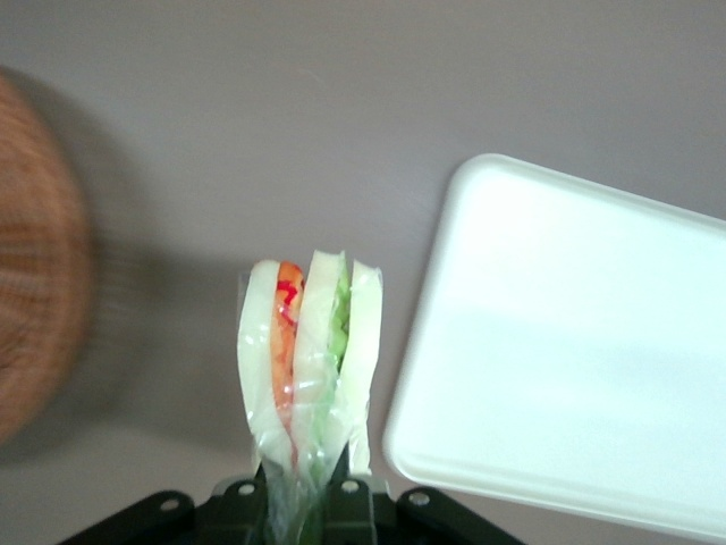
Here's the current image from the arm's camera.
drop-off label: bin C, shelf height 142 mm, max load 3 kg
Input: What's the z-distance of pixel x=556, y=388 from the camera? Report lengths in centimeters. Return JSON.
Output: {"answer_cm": 36.7}
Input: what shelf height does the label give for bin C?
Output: 142 mm
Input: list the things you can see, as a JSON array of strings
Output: ["wrapped sandwich", "white tray", "woven basket", "black gripper"]
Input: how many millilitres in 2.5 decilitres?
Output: 2.5 decilitres is 250 millilitres.
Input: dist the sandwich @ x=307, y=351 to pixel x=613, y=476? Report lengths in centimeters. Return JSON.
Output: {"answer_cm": 37.2}
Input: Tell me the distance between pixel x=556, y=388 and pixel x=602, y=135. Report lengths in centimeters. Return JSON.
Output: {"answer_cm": 21.1}
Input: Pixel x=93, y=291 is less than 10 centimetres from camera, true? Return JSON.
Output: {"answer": false}
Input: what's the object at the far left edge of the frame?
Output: A round woven basket
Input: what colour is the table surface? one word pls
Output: Grey
